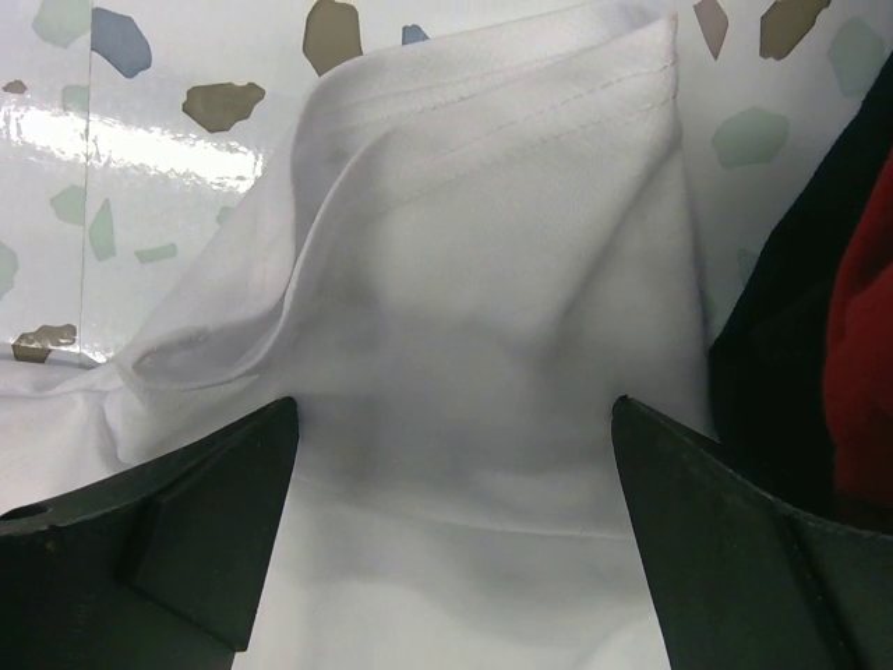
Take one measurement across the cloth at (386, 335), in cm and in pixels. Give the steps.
Physical size ≈ 15.1 cm
Endpoints: (138, 335), (702, 335)
Size in the image = 702 - 138 = 564 px
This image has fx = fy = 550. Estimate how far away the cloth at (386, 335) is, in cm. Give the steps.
Distance from the camera = focal length × physical size / size in the image = 550 × 15.1 / 564 = 14.7 cm
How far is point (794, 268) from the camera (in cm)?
13.7
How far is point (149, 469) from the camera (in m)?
0.093
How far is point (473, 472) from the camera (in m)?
0.161
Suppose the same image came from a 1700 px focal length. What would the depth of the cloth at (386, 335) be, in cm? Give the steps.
Distance from the camera = focal length × physical size / size in the image = 1700 × 15.1 / 564 = 45.5 cm
